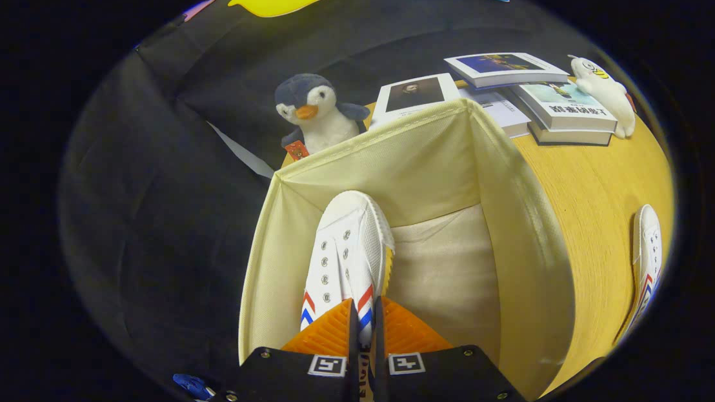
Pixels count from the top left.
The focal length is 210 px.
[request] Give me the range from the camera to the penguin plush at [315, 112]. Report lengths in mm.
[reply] Somewhere near 309 millimetres.
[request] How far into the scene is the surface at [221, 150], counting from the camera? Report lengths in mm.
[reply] About 722 millimetres.
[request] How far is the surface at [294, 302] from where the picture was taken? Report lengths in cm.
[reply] It's about 16.7 centimetres away.
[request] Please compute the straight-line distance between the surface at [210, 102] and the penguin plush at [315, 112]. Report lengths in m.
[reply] 0.640 metres
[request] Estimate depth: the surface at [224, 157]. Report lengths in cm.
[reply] Close to 73.5 centimetres.
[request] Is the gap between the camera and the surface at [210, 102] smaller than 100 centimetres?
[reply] Yes.
